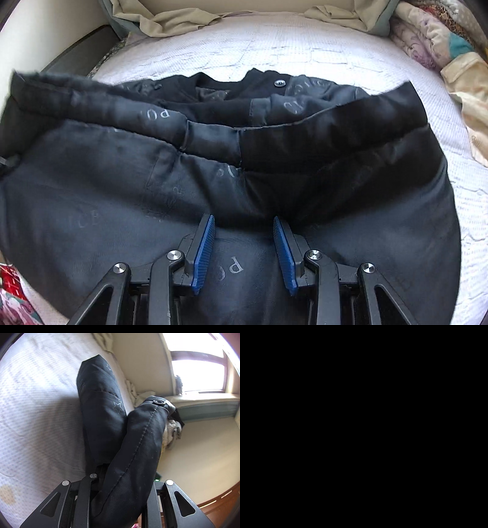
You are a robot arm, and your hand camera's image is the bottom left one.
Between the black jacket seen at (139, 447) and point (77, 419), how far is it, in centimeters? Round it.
20 centimeters
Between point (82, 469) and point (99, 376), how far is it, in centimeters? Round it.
21 centimeters
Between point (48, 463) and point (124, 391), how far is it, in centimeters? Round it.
74 centimeters
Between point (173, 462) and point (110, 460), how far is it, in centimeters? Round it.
125 centimeters
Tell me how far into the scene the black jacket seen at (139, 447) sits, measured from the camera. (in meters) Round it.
0.08 meters
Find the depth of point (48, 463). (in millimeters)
137 millimeters
